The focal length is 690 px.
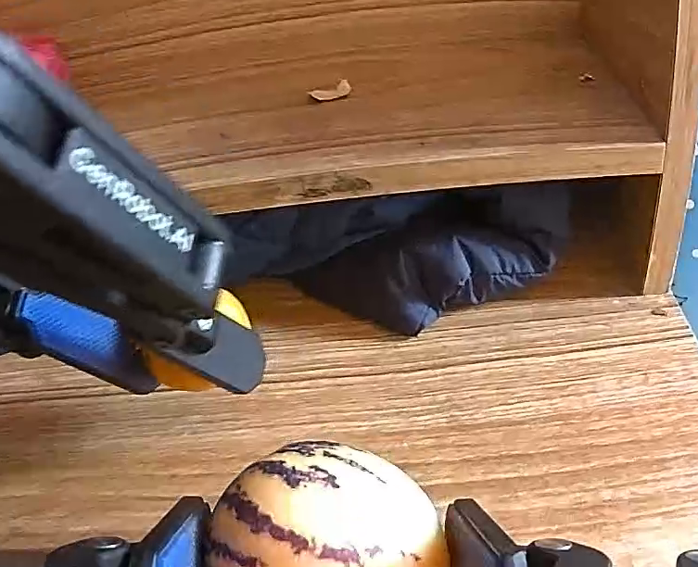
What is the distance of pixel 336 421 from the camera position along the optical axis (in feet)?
0.75

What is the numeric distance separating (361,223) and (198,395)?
0.09 meters

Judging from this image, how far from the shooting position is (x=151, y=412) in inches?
9.51

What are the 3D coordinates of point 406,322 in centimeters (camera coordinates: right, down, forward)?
(2.1, 1.4, 25.2)

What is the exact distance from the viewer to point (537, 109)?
0.797ft

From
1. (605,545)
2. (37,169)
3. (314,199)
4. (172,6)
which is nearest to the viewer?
(37,169)

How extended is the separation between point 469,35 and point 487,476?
19.6 cm

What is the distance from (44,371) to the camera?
0.27 meters

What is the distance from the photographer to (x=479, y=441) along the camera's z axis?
21.4 cm

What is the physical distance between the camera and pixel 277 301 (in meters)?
0.28

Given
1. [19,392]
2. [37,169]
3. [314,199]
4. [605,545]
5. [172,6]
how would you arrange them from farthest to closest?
1. [172,6]
2. [19,392]
3. [314,199]
4. [605,545]
5. [37,169]

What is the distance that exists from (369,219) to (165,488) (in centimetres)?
11.9

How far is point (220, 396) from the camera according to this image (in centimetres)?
24.5

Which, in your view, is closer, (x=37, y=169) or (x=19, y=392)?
(x=37, y=169)

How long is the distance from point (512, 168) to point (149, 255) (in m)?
0.14

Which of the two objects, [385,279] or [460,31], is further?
[460,31]

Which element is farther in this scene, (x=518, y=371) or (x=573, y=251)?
(x=573, y=251)

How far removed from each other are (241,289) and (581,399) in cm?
14.4

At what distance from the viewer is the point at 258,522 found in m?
0.12

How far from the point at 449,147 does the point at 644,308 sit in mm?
100

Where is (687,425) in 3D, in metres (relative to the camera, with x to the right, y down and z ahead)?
(0.112, 0.045, 0.206)

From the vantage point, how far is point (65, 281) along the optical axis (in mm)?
129

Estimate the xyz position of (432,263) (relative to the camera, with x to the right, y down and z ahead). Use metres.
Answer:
(0.030, -0.007, 0.248)
